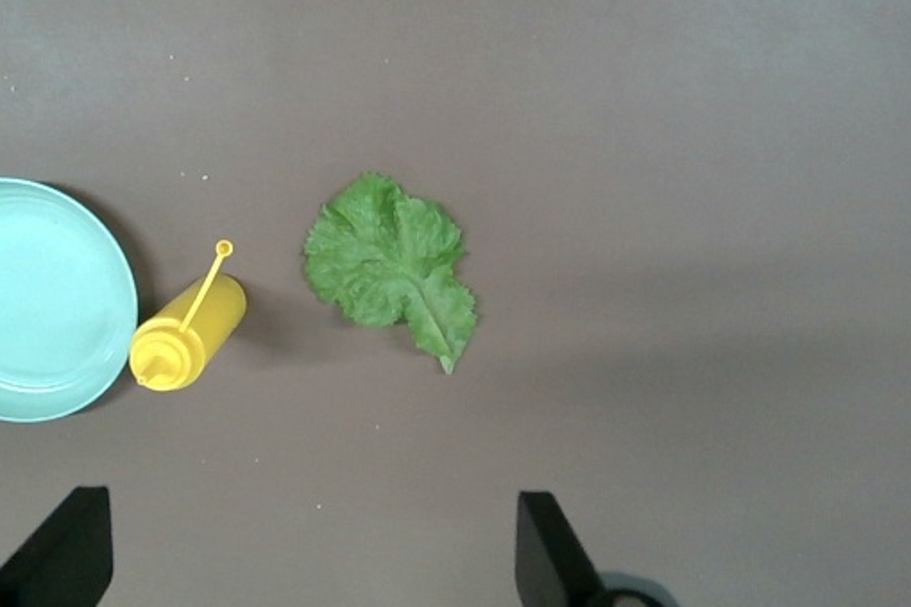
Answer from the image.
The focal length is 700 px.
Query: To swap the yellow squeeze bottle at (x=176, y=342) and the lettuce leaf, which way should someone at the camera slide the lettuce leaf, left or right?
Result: left
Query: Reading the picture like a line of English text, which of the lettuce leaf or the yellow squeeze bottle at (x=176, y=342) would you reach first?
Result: the yellow squeeze bottle
